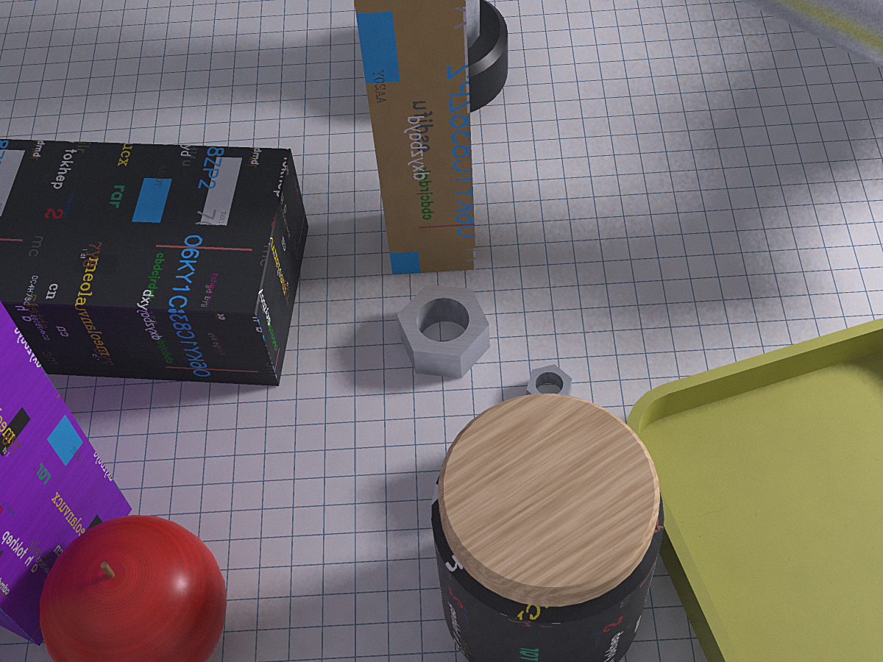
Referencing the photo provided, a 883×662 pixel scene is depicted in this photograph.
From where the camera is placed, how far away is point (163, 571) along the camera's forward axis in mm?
457

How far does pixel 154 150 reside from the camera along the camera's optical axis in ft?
1.891

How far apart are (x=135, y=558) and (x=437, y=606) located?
0.429 feet

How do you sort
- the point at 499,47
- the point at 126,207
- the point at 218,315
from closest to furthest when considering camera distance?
the point at 218,315 → the point at 126,207 → the point at 499,47

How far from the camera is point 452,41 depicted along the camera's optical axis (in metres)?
0.475

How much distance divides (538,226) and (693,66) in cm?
14.5

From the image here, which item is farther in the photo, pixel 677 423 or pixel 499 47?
pixel 499 47

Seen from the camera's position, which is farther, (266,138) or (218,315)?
(266,138)

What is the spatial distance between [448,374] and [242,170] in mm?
138

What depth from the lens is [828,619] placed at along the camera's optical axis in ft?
1.625

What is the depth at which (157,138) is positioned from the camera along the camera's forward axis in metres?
0.665

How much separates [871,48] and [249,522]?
13.33 inches

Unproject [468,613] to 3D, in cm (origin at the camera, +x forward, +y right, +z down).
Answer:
(43.8, 1.0, 10.4)

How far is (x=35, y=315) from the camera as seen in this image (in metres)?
0.538

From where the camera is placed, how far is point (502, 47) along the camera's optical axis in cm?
64.6

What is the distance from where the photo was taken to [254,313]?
0.521m

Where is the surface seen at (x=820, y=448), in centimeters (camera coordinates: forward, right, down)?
(53.8, 17.1, 5.3)
